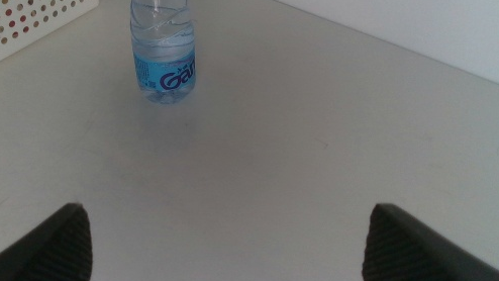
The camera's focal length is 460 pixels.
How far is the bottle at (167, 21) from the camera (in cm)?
46.7
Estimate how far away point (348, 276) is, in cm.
36.0
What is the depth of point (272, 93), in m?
0.52
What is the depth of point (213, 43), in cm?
59.6
